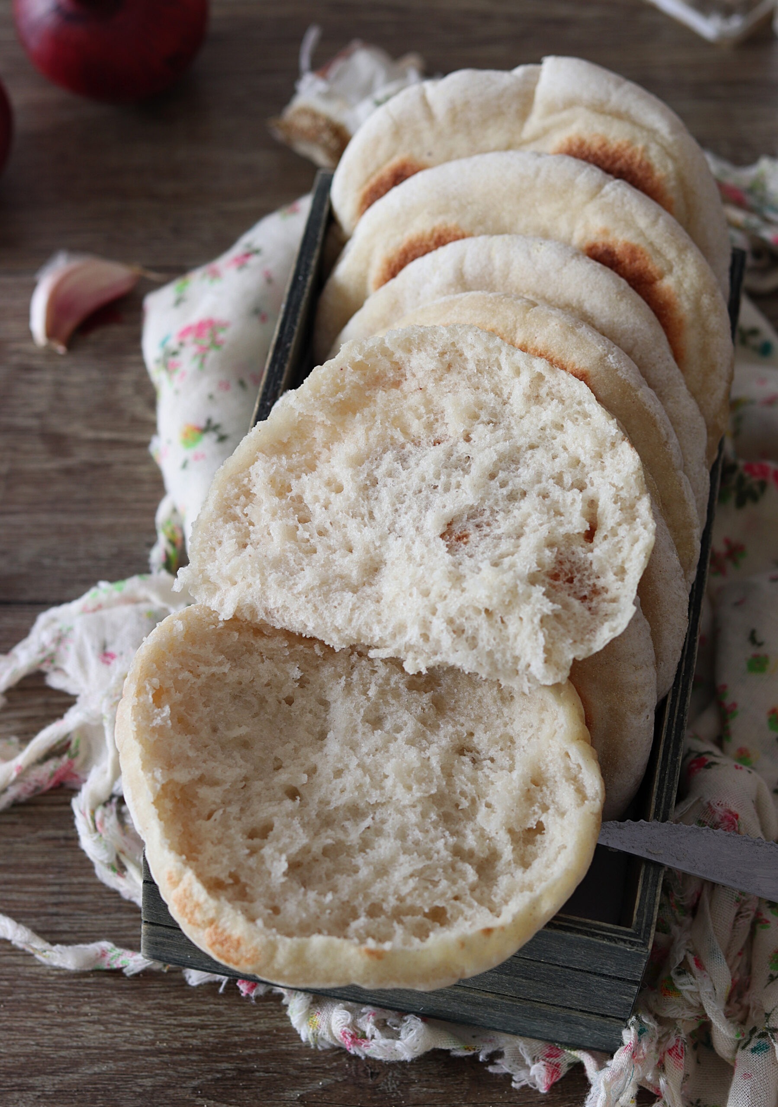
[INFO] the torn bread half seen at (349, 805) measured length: 0.106 metres
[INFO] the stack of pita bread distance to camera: 0.355 metres
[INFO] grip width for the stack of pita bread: 0.109 metres
